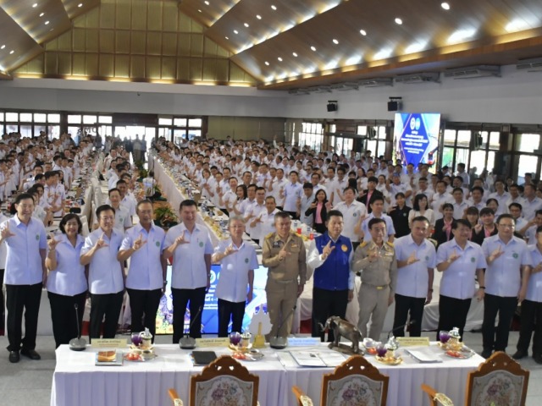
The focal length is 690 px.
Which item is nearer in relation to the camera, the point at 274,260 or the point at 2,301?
the point at 274,260

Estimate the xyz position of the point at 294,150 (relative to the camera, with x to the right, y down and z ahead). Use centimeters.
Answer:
(90, -201, 2665)

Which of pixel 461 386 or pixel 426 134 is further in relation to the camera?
pixel 426 134

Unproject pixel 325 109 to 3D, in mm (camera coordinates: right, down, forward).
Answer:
(2541, -4352, 32039)

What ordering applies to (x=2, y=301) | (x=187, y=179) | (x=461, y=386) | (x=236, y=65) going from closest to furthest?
(x=461, y=386), (x=2, y=301), (x=187, y=179), (x=236, y=65)

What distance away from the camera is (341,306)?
7052 millimetres

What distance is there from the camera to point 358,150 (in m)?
27.5

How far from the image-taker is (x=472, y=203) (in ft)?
41.1

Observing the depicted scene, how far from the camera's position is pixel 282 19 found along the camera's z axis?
23.5 m

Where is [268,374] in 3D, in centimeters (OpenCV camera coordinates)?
(-2, 128, 515)

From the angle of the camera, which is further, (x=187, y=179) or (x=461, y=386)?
(x=187, y=179)

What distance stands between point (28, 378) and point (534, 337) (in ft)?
17.5

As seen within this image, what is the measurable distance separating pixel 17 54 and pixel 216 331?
28.8 meters

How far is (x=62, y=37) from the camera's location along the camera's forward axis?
36.9m

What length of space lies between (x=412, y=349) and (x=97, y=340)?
2567 millimetres

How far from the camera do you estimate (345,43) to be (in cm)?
2160

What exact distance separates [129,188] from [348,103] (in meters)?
17.7

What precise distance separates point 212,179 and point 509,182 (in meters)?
6.72

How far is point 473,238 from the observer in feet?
30.3

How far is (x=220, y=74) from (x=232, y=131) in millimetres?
3458

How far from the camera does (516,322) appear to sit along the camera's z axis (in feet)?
30.2

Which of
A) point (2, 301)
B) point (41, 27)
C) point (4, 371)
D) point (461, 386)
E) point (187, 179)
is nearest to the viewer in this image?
point (461, 386)

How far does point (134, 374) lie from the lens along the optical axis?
16.3ft
